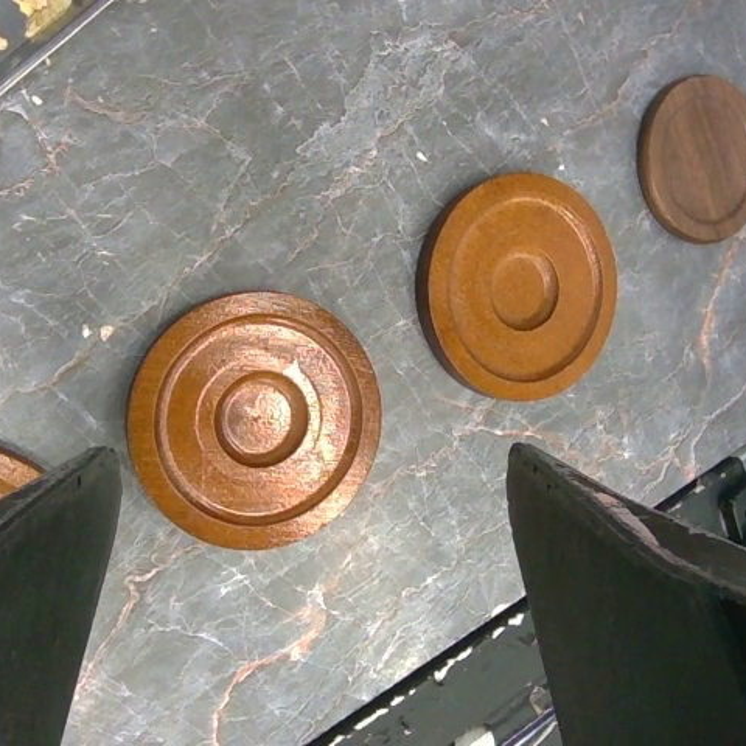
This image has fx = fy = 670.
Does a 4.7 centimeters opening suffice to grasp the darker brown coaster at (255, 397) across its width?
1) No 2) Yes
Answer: 1) No
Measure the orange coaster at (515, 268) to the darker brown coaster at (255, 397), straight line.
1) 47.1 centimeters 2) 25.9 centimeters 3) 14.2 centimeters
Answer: 3) 14.2 centimeters
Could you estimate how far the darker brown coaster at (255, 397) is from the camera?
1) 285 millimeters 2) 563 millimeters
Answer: 1) 285 millimeters
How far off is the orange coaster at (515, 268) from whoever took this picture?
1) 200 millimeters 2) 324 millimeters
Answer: 2) 324 millimeters
